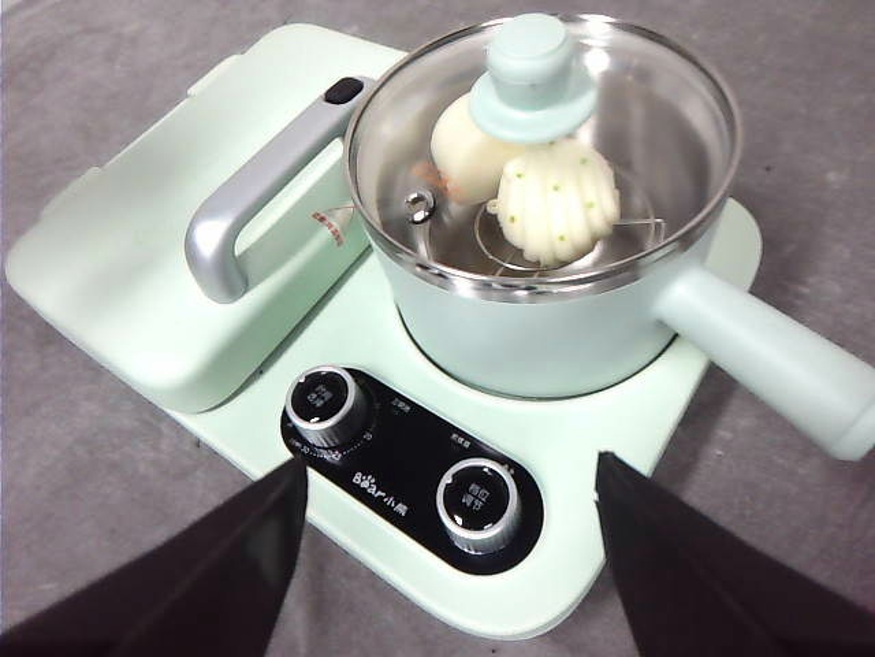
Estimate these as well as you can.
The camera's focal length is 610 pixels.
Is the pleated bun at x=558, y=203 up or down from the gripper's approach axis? up
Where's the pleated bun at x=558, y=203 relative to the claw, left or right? right
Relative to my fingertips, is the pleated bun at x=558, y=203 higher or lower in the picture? higher
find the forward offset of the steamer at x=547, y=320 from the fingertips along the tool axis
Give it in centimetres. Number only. 10.9
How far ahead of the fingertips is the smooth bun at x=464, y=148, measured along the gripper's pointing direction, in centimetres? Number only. 19.6
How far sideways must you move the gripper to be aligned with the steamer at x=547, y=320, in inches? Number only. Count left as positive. -1.4
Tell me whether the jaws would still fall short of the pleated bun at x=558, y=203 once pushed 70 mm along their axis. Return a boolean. true
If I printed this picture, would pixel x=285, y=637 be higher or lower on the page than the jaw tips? lower
